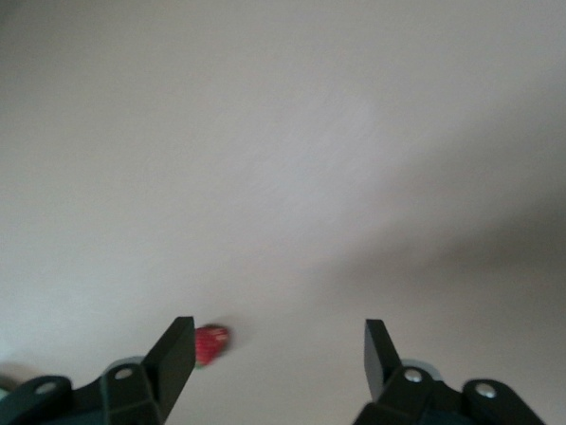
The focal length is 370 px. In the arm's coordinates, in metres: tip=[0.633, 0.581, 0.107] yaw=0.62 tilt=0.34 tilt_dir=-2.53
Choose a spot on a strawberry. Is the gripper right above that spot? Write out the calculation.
Strawberry: pixel (211, 337)
Spot straight below the gripper: (341, 262)
Error right in the picture ≈ -0.113 m
Error up in the picture ≈ -0.074 m
Picture right, in the arm's axes = (cos(yaw), sin(yaw)) = (cos(0.62), sin(0.62)) = (0.814, 0.581)
Picture up, in the arm's axes = (-sin(yaw), cos(yaw)) = (-0.581, 0.814)
Move = error right × picture right + error up × picture up = -0.113 × (0.814, 0.581) + (-0.074) × (-0.581, 0.814) = (-0.049, -0.126) m
New position = tip + move = (0.633, 0.581) + (-0.049, -0.126) = (0.584, 0.455) m
Length of the move = √((-0.049)² + (-0.126)²) = 0.135 m
Lined up (within 0.02 m)? 0.135 ≥ 0.02, so no
